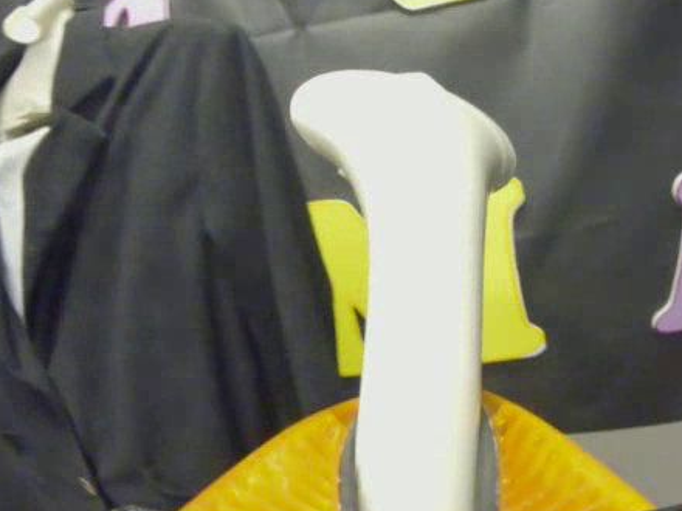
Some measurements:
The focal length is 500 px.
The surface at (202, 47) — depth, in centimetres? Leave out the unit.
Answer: 31.1
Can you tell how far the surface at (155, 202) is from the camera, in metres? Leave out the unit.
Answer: 0.305
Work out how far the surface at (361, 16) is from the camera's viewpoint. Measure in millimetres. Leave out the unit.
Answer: 646
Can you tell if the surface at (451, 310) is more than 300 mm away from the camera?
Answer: No.
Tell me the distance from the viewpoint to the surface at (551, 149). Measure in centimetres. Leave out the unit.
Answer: 61.8
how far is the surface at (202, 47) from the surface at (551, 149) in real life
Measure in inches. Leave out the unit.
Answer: 19.4
